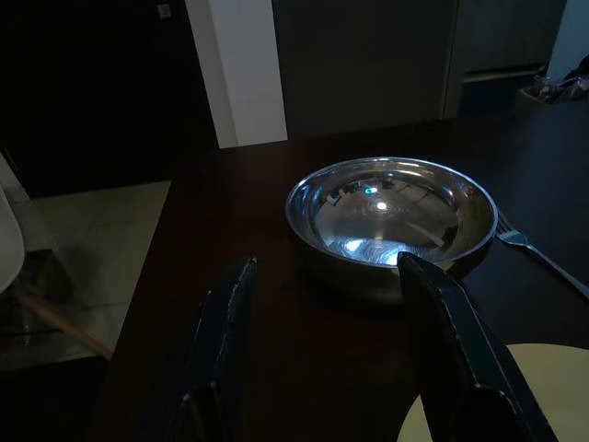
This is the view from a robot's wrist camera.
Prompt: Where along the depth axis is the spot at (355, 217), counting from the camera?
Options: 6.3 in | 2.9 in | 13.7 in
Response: 13.7 in

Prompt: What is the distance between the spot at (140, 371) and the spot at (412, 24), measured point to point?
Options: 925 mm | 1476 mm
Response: 925 mm

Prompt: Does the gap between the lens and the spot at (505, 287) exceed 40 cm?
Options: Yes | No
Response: No

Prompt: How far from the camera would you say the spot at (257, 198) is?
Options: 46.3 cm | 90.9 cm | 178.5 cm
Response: 46.3 cm

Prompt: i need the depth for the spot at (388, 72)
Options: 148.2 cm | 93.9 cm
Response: 93.9 cm

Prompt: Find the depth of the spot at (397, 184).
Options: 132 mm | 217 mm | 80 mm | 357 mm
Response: 357 mm

